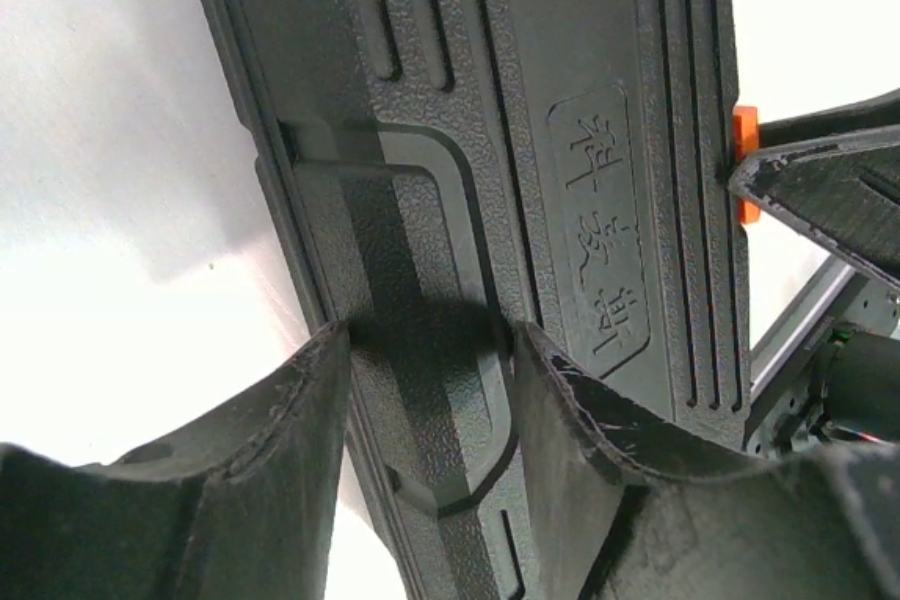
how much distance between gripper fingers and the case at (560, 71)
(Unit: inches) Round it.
3 in
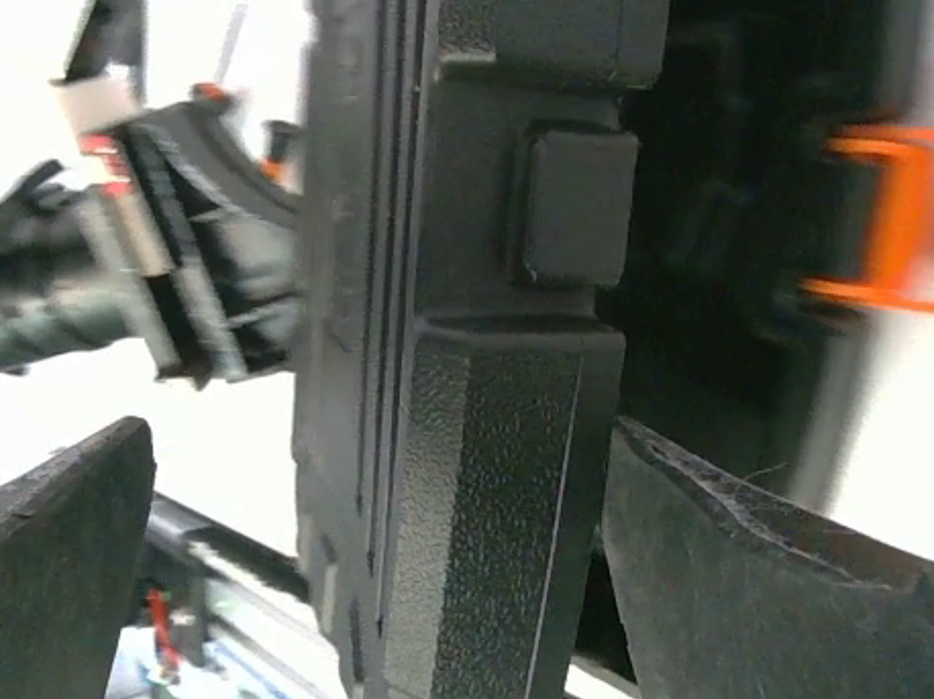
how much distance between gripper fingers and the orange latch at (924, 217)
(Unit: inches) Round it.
5 in
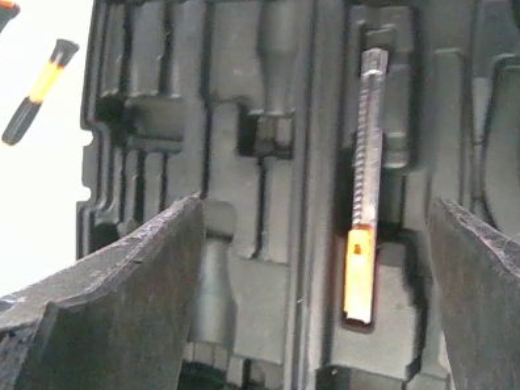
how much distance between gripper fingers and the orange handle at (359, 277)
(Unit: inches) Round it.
4 in
